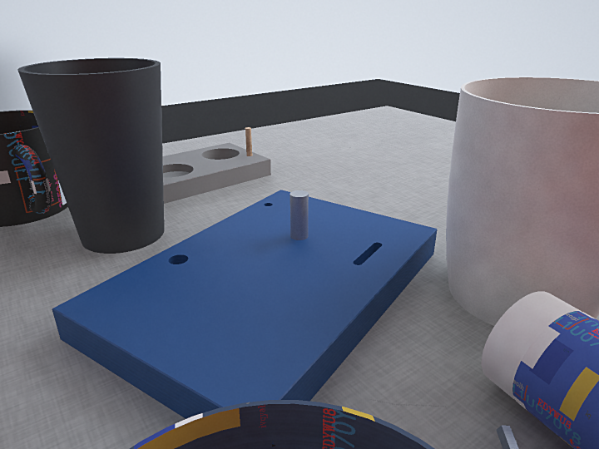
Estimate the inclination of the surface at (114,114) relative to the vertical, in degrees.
Around 6°.

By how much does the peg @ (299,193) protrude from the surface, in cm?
Around 2.8 centimetres.

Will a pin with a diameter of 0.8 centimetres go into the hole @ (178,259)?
Yes.

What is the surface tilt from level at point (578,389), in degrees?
Around 60°.

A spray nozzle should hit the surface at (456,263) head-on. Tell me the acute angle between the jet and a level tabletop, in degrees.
Around 8°.

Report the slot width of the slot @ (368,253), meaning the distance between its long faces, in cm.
Around 0.5 centimetres.

